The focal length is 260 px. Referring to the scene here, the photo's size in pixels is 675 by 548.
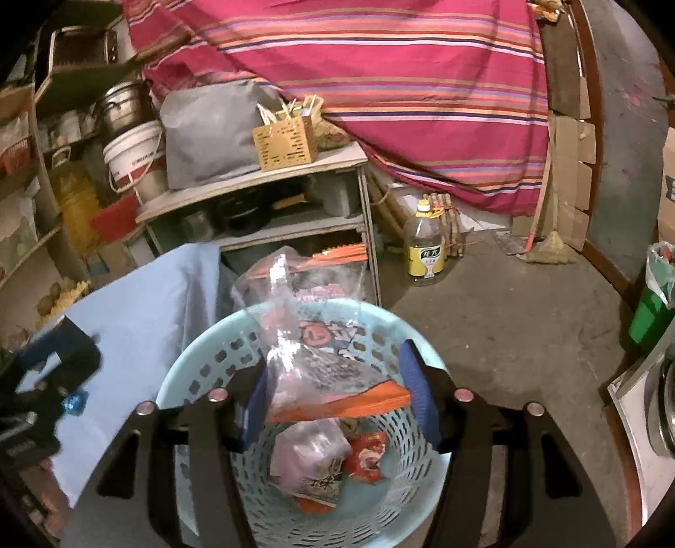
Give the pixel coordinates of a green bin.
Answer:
(650,312)

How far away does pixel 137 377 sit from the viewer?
0.222 m

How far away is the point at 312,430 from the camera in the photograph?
0.978 feet

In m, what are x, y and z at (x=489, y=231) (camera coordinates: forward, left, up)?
(1.233, -0.824, 0.249)

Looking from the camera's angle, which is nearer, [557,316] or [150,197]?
[557,316]

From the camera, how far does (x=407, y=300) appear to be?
957 millimetres

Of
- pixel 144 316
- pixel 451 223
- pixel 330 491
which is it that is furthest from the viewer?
pixel 451 223

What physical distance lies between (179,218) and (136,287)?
526mm

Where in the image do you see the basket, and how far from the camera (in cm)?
(190, 371), 21.5 cm

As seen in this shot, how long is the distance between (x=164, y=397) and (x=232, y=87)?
78.2 cm

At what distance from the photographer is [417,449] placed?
19.3cm

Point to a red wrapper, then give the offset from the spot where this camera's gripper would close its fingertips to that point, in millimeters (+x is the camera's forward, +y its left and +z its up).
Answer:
[367,455], offset (157, -38, -203)

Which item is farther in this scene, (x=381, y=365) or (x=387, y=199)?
(x=387, y=199)

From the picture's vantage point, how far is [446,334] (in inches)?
31.48

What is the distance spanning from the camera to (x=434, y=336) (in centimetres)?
80.8

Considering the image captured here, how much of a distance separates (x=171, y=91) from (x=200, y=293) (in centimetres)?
107.1

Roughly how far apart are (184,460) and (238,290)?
0.564ft

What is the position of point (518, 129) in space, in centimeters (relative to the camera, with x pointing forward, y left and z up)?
(81.5, -80.9, 66.2)

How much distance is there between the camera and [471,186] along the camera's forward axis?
3.260 feet

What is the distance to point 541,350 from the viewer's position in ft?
2.127
